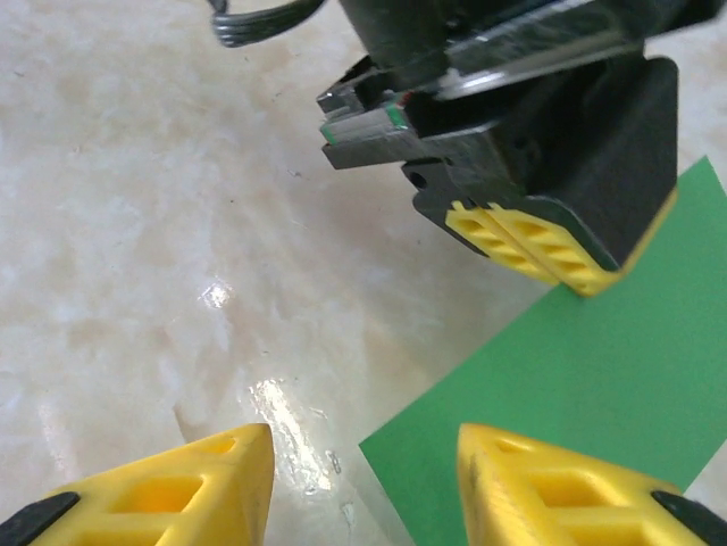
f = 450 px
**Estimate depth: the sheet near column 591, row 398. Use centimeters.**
Close to 15.4 centimeters.

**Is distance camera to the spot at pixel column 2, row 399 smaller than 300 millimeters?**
Yes

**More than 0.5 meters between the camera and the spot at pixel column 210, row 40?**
No

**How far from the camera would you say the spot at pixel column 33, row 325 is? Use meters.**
Roughly 0.176 meters.

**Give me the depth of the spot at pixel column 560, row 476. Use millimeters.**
Depth: 71 millimeters.

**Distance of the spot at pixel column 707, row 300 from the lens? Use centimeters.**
18.6 centimeters or so.

